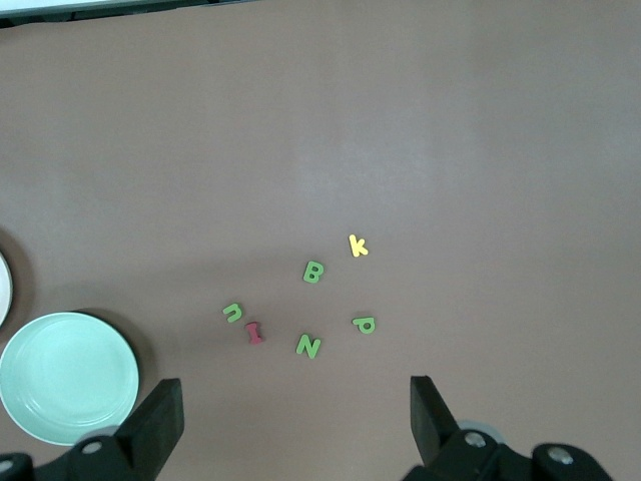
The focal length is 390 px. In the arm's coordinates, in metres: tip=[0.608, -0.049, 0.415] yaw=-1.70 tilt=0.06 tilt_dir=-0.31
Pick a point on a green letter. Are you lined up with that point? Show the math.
Green letter: at (303, 345)
Where the gripper would land: (309, 266)
Offset right in the image: about -0.010 m
Offset up in the image: about -0.120 m
Image right, in the arm's axes = (cos(yaw), sin(yaw)) = (cos(-1.70), sin(-1.70)) = (-0.129, -0.992)
Image up, in the arm's axes = (-sin(yaw), cos(yaw)) = (0.992, -0.129)
Move = offset right * image right + offset up * image up = -0.010 * (-0.129, -0.992) + (-0.120) * (0.992, -0.129) = (-0.118, 0.025) m
Target = tip + move = (0.608, -0.049) + (-0.118, 0.025) = (0.490, -0.024) m
Distance to move = sqrt((-0.118)^2 + 0.025^2) = 0.121 m
Lined up (within 0.02 m)? 0.121 >= 0.02, so no
